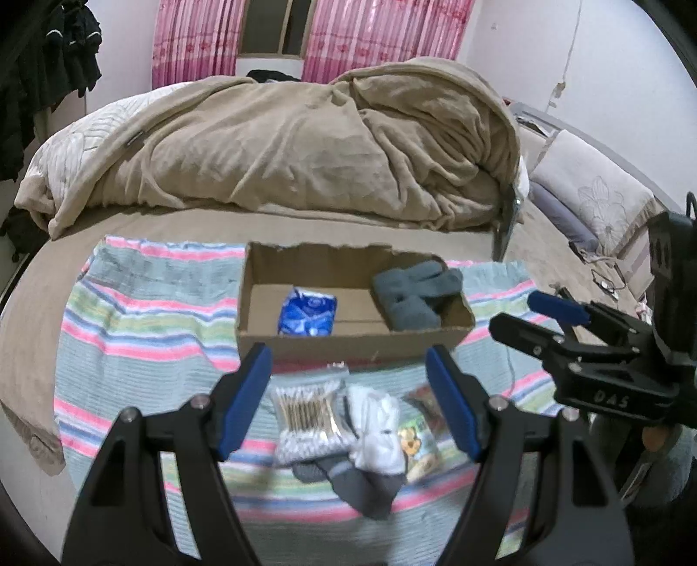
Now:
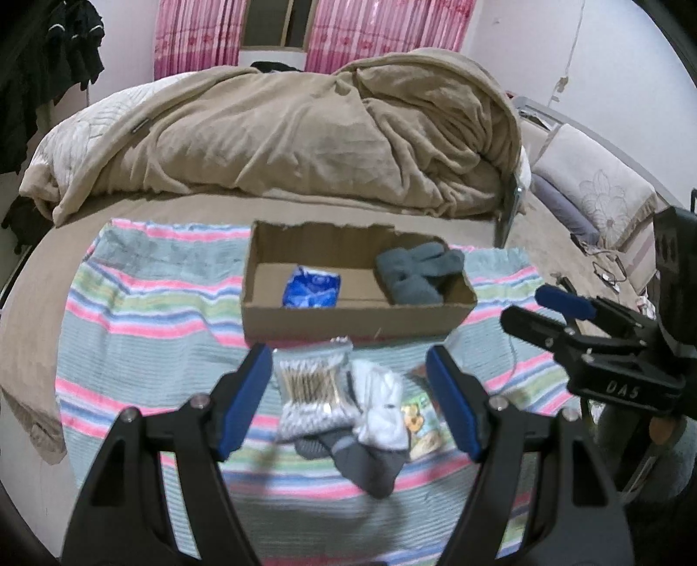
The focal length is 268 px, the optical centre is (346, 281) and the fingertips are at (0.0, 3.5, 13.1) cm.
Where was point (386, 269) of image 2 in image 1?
[383, 291]
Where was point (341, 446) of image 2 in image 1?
[338, 471]
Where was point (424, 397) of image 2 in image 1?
[420, 420]
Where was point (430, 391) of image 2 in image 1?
[427, 411]
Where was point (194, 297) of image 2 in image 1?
[190, 319]
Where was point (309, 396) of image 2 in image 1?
[306, 424]
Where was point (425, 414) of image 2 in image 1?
[422, 437]
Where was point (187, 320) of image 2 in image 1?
[183, 343]
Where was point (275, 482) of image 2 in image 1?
[273, 505]
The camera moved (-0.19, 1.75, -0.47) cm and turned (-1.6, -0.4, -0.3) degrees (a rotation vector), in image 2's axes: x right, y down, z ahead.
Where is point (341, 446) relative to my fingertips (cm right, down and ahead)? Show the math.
Match in image 1: (338, 471)
Lens distortion: too large to triangulate
Estimated depth ≈ 20.0 cm
Right of the camera ≈ -0.5 cm
Down from the camera ≈ 14.2 cm
Offset = (right, down, depth) - fingertips = (-0.5, 14.2, 20.0) - (0.0, 3.5, 13.1) = (-0.5, 10.7, 6.9) cm
Between the fingers? no
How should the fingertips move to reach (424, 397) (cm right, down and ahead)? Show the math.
Match in image 1: (420, 420)
Lens distortion: too large to triangulate
Estimated depth ≈ 25.1 cm
Right of the camera ≈ 8.0 cm
Down from the camera ≈ 11.9 cm
Offset = (right, down, depth) - fingertips = (8.0, 11.9, 25.1) - (0.0, 3.5, 13.1) = (8.0, 8.4, 12.0) cm
Between the fingers? no
